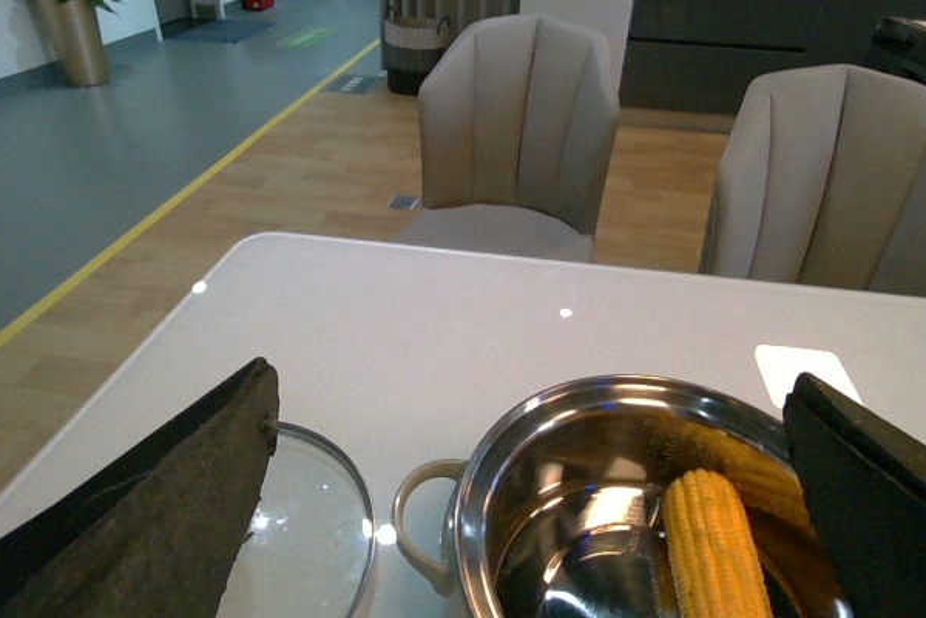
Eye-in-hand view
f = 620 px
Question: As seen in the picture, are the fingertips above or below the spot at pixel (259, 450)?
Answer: Above

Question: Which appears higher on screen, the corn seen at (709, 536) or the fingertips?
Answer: The fingertips

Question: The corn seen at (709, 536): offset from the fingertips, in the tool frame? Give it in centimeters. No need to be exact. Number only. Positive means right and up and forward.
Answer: 13, -26, 16

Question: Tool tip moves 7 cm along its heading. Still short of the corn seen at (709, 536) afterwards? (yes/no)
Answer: Yes

